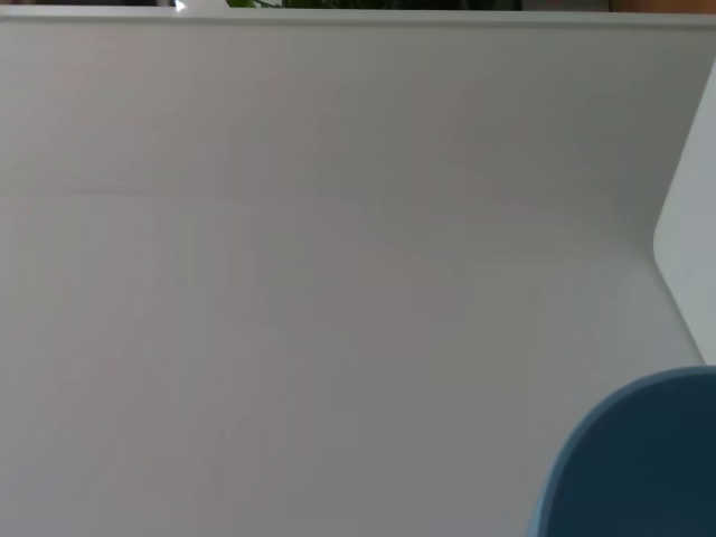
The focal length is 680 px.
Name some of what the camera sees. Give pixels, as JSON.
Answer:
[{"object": "blue bowl", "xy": [637, 470]}]

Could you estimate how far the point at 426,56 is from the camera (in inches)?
40.78

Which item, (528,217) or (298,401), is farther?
(528,217)

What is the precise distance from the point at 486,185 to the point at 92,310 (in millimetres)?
444

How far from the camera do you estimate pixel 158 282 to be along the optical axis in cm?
66.1

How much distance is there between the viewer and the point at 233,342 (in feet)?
1.975

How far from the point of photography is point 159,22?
1068mm

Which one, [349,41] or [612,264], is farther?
[349,41]

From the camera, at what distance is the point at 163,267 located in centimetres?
67.6

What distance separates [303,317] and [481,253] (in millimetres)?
201

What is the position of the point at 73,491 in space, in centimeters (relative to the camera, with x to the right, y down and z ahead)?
(-19.9, 15.9, 49.5)

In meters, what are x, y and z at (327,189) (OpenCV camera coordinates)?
(-0.027, -0.094, 0.778)

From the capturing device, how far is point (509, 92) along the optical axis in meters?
0.943

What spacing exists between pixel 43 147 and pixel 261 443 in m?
0.522

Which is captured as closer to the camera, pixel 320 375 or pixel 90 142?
pixel 320 375

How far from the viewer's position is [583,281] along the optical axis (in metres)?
0.669

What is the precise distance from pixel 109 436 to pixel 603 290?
46.2 cm

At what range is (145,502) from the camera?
1.601 ft
